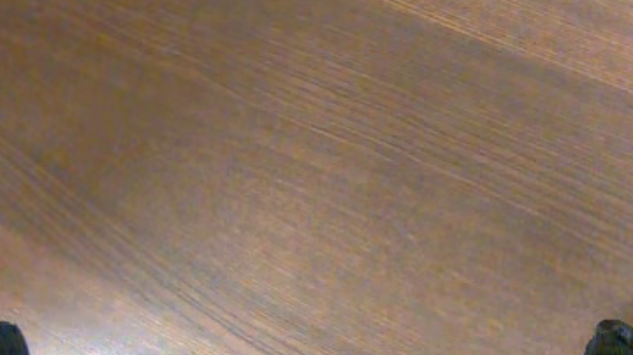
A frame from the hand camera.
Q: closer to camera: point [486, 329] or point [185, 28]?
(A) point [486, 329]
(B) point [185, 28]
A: A
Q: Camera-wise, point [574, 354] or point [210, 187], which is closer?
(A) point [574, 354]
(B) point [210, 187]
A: A
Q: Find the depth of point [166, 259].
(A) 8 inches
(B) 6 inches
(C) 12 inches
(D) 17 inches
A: D
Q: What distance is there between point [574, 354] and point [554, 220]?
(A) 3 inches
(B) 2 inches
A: A
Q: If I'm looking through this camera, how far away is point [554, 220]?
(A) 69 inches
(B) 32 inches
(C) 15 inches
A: C
